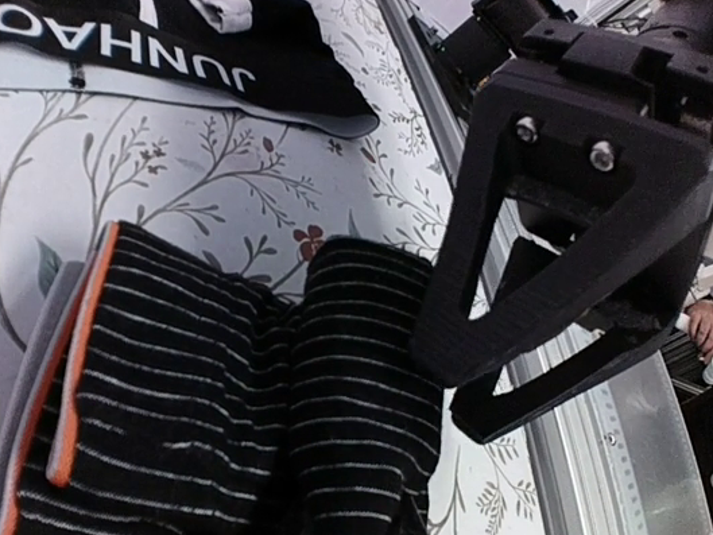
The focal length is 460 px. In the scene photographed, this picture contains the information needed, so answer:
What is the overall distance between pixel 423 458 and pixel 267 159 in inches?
5.16

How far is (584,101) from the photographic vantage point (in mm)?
94

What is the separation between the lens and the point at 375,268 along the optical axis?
0.111 m

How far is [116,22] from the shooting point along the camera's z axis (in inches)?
5.60

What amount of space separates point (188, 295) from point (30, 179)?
6.4cm

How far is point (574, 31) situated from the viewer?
107mm

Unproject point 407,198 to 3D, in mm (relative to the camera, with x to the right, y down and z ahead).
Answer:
(27, -37, 243)

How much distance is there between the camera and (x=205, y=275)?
0.312ft

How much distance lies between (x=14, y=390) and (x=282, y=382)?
2.28 inches

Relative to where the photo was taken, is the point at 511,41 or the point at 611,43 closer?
the point at 611,43

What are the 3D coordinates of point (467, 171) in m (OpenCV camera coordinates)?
(0.027, -0.024, 0.109)

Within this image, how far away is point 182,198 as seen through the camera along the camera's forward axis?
0.138m

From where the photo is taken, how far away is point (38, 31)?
115 millimetres

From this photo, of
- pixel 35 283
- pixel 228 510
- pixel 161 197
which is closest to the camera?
pixel 228 510

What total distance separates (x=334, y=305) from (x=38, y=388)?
0.063m

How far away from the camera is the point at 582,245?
0.286 ft

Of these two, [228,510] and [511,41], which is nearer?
[228,510]

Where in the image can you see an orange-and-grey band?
[88, 355]
